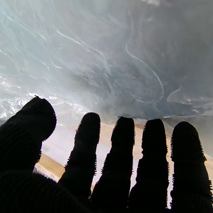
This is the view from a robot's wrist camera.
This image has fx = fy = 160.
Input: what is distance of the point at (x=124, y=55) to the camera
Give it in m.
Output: Approximately 0.091 m.
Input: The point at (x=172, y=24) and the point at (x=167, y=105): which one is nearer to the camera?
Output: The point at (x=172, y=24).
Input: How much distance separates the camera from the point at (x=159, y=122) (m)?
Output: Approximately 0.121 m.
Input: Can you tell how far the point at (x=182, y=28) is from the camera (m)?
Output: Approximately 0.064 m.
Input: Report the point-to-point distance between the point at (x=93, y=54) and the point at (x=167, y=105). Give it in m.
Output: Approximately 0.059 m.
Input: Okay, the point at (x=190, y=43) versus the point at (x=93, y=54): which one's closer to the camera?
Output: The point at (x=190, y=43).
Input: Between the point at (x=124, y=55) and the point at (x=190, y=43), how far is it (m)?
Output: Approximately 0.035 m.
